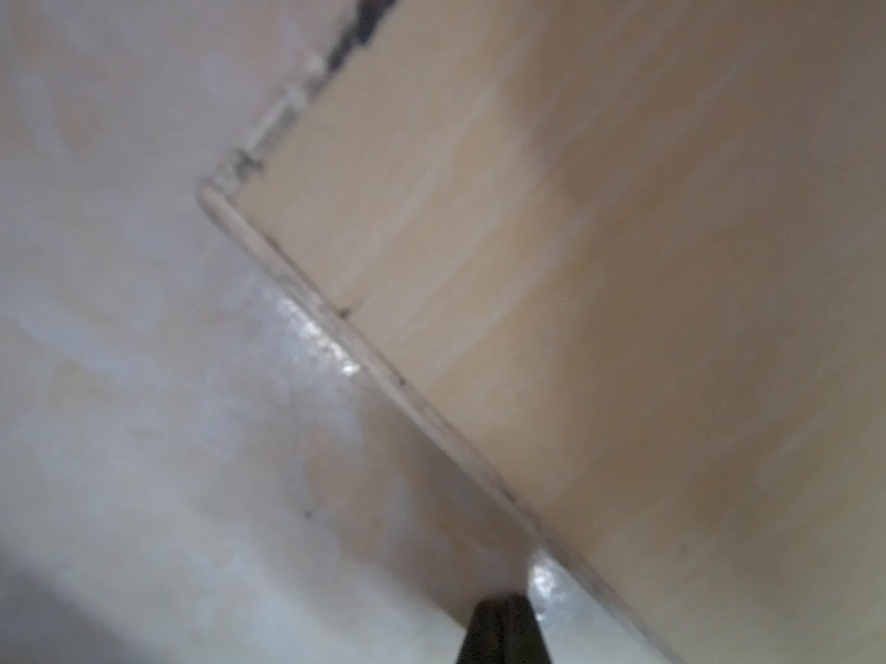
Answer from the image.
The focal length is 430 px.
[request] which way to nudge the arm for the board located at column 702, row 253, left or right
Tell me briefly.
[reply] I'd say right.
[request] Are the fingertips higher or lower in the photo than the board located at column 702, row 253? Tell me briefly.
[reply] In the photo, the fingertips appear lower than the board located at column 702, row 253.
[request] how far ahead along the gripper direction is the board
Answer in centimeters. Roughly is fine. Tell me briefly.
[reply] Roughly 1 cm ahead of the tips.
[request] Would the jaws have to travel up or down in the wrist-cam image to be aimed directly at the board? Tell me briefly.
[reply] Up.
